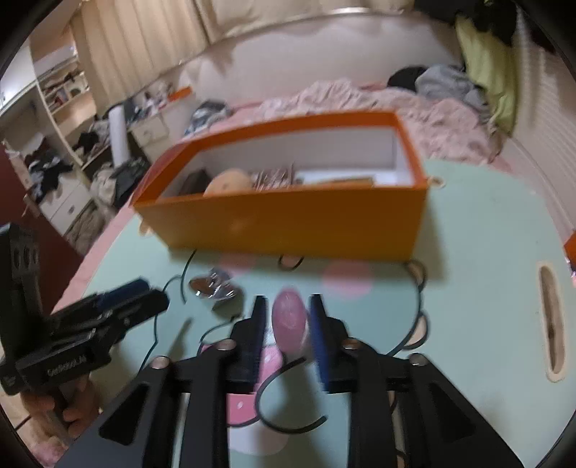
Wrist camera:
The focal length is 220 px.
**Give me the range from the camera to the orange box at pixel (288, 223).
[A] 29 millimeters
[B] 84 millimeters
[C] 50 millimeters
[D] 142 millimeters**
D

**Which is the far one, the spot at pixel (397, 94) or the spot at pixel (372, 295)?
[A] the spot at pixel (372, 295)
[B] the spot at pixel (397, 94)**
B

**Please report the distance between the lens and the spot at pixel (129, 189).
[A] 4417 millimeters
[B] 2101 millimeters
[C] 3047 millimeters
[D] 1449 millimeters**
D

